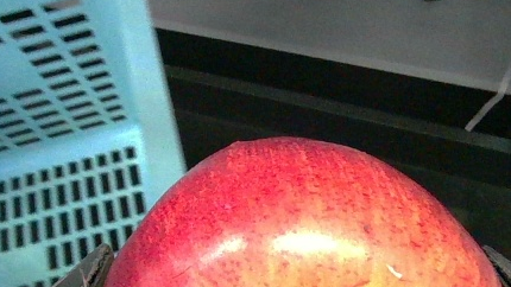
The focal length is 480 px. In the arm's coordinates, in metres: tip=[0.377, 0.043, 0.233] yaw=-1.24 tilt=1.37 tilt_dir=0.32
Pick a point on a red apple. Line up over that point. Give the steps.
Red apple: pixel (303, 261)
Going straight down, the gripper lands at: (292, 264)
Error right in the picture: about -0.001 m
Error up in the picture: about -0.020 m
Picture right, in the arm's axes = (cos(yaw), sin(yaw)) = (cos(-1.24), sin(-1.24)) = (0.325, -0.946)
Picture up, in the arm's axes = (-sin(yaw), cos(yaw)) = (0.946, 0.325)
Move = error right * picture right + error up * picture up = -0.001 * (0.325, -0.946) + (-0.020) * (0.946, 0.325) = (-0.019, -0.006) m
New position = tip + move = (0.377, 0.043) + (-0.019, -0.006) = (0.358, 0.037) m
Length of the move = sqrt((-0.019)^2 + (-0.006)^2) = 0.01992 m
Lined up before the move (within 0.02 m)? 0.01992 < 0.02, so yes
